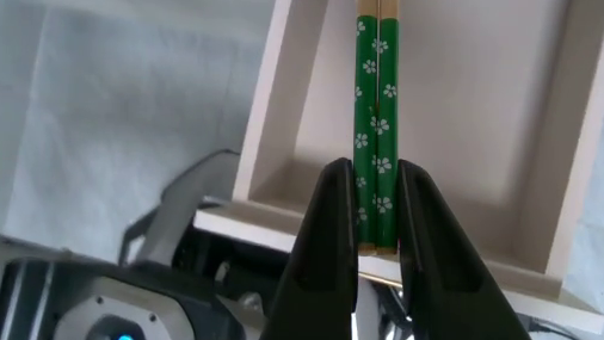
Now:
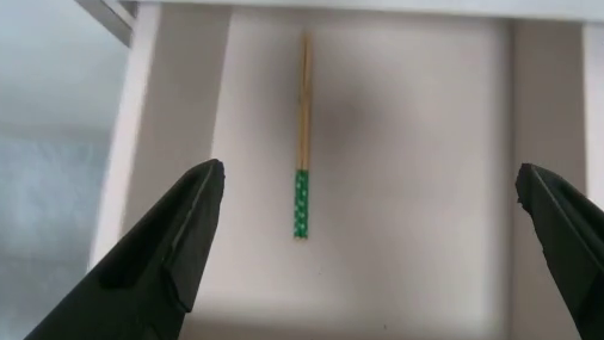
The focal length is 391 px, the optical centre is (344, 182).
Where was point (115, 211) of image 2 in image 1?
[276, 66]
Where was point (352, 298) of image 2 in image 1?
[411, 160]
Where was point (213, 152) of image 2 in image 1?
[322, 41]
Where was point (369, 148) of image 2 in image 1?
[440, 50]
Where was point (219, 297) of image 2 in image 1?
[315, 148]
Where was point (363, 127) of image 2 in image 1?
[438, 32]
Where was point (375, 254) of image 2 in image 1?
[432, 131]
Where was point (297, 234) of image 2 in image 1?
[377, 109]
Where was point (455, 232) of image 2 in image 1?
[495, 121]
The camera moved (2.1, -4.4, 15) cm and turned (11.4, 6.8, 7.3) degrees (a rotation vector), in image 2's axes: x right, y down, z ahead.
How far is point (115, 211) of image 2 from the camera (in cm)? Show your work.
In image 1: (276, 66)
Lens distortion: small
Without the rotation = (276, 66) rotated by (-11.4, -6.8, -7.3) degrees = (221, 157)
Parallax in x = 221 − 115 = 106 px
Pixels from centre = 221 − 344 = -123 px
Depth = (focal length × move right − pixels from centre × move ahead) / parallax = (391 × 2.1 − (-123) × 15) / 106 = (821.1 − (-1845)) / 106 = 2666.1 / 106 = 25.2 cm
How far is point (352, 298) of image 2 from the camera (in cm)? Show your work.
In image 1: (411, 160)
Lens distortion: small
Without the rotation = (411, 160) rotated by (-11.4, -6.8, -7.3) degrees = (366, 232)
Parallax in y = 232 − 298 = -66 px
Pixels from centre = 232 − 182 = 50 px
Depth = (focal length × move down − pixels from centre × move ahead) / parallax = (391 × (-4.4) − 50 × 15) / (-66) = (-1720.4 − 750) / (-66) = -2470.4 / (-66) = 37.4 cm
